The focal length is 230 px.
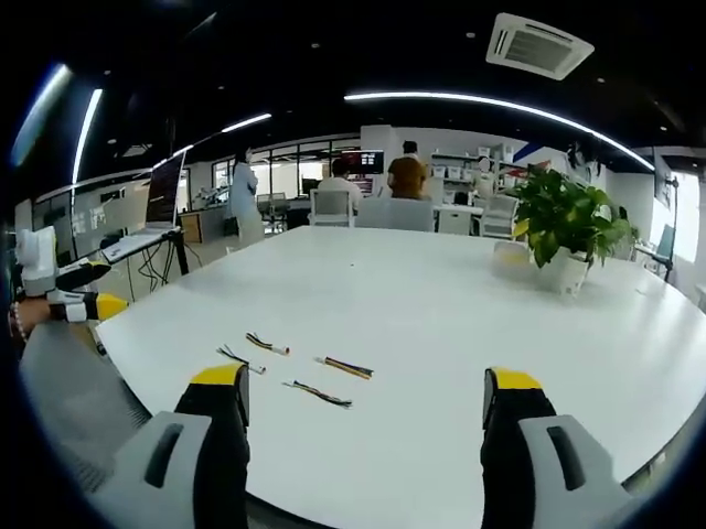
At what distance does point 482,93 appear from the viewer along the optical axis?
277.2 centimetres

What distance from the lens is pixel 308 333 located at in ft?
1.19

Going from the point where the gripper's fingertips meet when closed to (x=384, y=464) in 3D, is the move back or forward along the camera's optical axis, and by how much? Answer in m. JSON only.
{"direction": "forward", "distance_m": 0.030}

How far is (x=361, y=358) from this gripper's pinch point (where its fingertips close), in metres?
0.19

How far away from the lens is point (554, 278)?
0.45m

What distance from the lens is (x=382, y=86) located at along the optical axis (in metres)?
3.15

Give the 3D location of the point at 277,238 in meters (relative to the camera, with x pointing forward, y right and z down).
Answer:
(1.035, -0.394, -0.139)

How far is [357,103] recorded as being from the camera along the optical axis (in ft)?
12.92

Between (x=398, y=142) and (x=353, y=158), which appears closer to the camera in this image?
(x=353, y=158)

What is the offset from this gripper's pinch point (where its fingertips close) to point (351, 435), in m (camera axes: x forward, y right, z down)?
(0.063, -0.022, 0.113)

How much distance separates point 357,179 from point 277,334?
11.157ft

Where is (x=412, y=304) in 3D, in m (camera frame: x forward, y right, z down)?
(0.454, 0.100, 0.073)

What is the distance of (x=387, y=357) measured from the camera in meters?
0.31

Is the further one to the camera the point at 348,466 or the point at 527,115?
the point at 527,115

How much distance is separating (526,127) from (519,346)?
6207mm

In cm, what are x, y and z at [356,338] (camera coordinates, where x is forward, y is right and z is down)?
(35.1, -0.8, 11.0)

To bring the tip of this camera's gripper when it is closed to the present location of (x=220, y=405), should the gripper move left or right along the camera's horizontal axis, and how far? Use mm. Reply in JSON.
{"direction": "left", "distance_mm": 64}

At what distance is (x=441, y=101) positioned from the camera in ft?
12.12

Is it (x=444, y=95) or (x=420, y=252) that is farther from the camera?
(x=444, y=95)

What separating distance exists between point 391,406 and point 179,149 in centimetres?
735.6

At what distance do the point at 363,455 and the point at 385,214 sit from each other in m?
1.29

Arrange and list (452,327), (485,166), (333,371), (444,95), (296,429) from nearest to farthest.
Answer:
(296,429) < (333,371) < (452,327) < (444,95) < (485,166)

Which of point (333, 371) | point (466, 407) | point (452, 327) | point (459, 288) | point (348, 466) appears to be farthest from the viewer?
point (459, 288)

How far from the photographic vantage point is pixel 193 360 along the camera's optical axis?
0.27 meters

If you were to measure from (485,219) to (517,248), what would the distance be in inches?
92.01

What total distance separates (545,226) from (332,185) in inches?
87.97

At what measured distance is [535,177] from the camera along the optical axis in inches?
18.11
